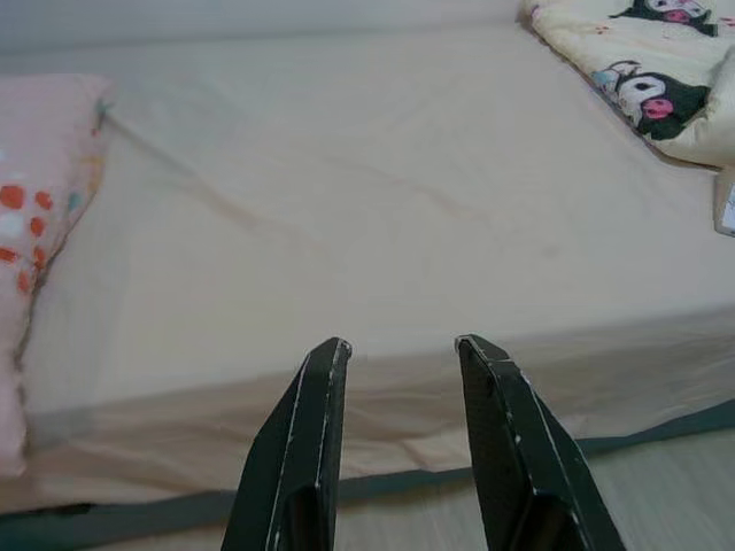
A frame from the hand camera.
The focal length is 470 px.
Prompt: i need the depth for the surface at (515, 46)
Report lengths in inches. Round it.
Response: About 40 inches.

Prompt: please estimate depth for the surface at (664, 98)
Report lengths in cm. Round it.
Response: Close to 76 centimetres.

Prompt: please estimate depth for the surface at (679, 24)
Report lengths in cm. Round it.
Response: Its depth is about 98 centimetres.

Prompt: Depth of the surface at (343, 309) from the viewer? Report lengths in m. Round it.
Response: About 0.53 metres.

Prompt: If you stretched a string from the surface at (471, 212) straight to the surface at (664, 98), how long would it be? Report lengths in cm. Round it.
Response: ~42 centimetres

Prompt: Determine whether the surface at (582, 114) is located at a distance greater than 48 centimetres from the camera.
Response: Yep

